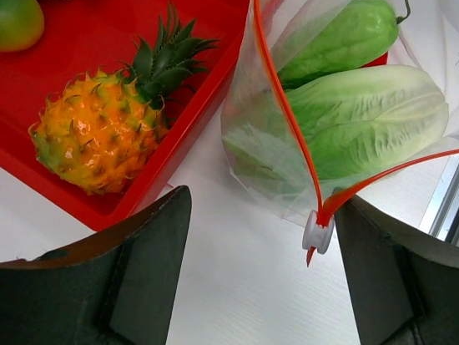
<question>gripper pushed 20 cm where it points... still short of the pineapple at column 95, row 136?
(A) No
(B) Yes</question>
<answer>A</answer>
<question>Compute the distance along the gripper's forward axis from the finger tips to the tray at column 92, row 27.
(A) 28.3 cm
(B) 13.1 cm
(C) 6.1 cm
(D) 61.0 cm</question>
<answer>A</answer>
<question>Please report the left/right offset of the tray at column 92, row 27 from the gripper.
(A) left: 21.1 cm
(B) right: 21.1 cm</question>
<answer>A</answer>
